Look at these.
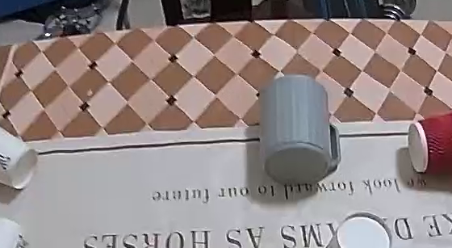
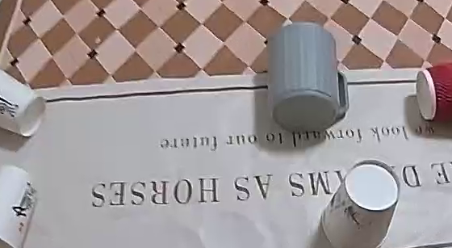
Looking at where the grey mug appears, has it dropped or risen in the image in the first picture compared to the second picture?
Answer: dropped
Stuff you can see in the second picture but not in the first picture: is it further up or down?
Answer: down
